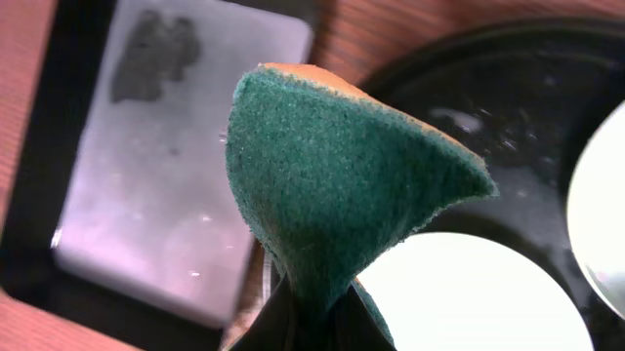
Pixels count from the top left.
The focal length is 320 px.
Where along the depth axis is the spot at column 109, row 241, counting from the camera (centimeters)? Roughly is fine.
around 26 centimeters
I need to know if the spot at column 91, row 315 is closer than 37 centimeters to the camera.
yes
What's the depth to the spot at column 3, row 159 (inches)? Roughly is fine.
around 11 inches
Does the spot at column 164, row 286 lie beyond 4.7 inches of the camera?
yes
